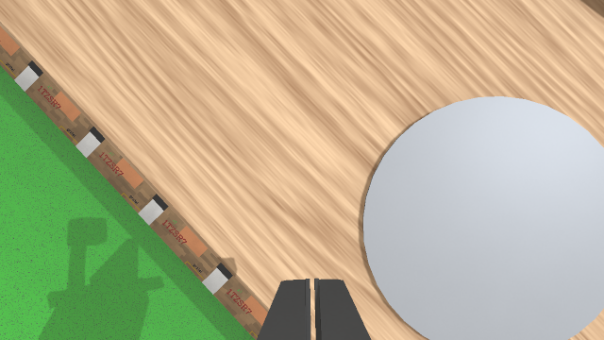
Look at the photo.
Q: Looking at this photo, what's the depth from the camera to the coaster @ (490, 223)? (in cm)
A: ~18.7 cm
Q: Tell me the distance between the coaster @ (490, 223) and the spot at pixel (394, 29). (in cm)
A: ~8.4 cm
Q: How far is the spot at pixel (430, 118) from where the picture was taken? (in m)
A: ~0.189 m
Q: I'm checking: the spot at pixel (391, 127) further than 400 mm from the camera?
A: no
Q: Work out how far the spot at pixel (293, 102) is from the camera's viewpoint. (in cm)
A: ~19.7 cm
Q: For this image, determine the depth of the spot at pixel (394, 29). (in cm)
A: ~19.4 cm
